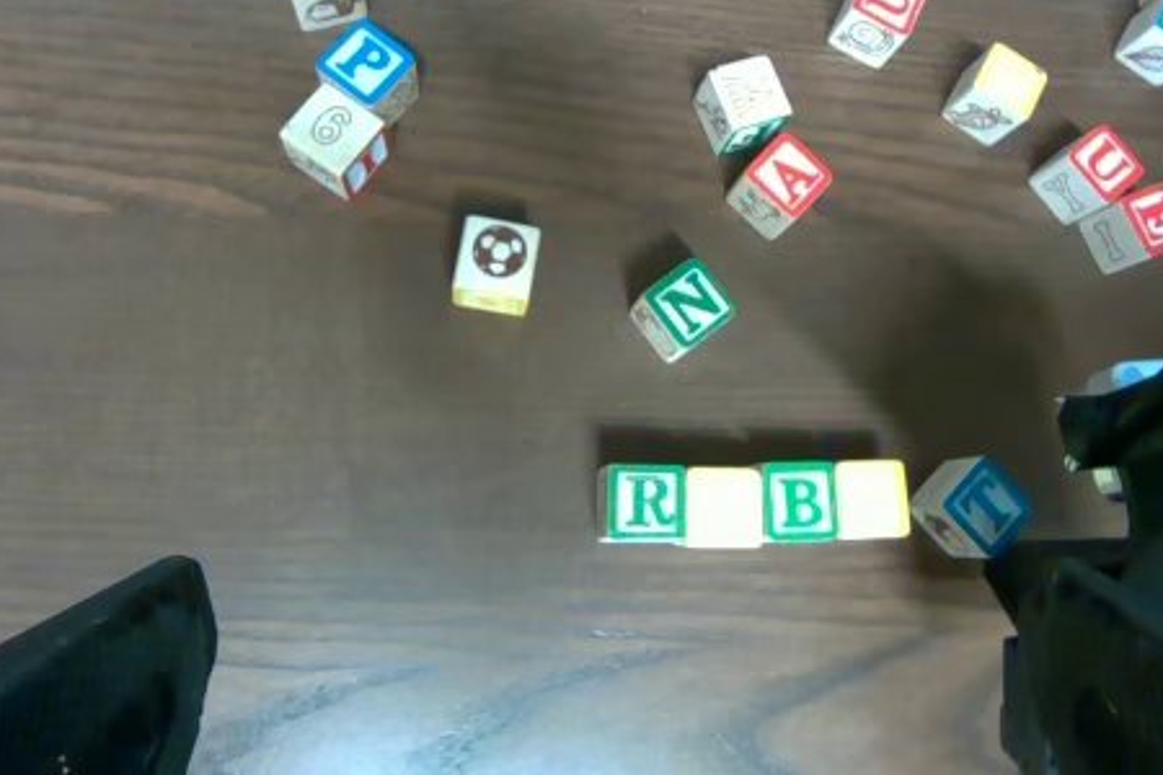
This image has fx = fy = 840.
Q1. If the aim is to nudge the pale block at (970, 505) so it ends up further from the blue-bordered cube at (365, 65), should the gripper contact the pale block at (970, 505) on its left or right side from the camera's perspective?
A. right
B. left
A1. B.

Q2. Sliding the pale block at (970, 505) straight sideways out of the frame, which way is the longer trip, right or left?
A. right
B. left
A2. B.

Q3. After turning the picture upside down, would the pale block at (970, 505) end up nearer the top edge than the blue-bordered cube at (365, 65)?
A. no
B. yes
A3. B.

